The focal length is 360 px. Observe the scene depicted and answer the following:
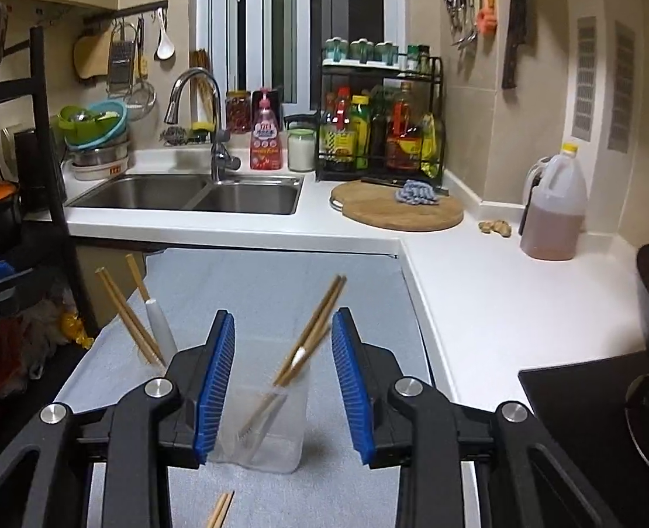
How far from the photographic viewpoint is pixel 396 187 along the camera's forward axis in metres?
1.005

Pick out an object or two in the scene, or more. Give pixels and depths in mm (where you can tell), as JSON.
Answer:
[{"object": "grey mat", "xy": [282, 290], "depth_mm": 642}, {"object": "white counter", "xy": [487, 295], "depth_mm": 562}, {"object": "black shelf rack", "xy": [48, 178], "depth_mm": 648}, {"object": "sink", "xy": [194, 193]}]

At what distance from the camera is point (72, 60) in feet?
3.252

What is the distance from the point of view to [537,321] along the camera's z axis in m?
0.499

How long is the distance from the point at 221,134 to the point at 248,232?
0.492 metres

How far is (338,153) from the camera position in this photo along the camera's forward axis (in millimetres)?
1063

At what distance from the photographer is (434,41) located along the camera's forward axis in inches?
40.28

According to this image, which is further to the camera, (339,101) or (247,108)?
(247,108)

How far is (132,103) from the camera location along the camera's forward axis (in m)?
1.119

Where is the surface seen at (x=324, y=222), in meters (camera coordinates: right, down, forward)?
(0.000, -0.095, 0.816)

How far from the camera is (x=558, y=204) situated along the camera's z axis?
626 millimetres

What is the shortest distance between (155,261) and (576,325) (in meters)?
0.814

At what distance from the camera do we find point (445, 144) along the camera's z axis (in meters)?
1.055

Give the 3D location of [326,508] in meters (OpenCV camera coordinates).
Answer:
(0.010, 0.247, 0.302)

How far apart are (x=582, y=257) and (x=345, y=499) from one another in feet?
2.429

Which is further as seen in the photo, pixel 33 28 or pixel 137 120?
pixel 137 120

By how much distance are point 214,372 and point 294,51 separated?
4.367ft

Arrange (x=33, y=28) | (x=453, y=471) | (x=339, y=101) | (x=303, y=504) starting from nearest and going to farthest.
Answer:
(x=453, y=471), (x=303, y=504), (x=33, y=28), (x=339, y=101)
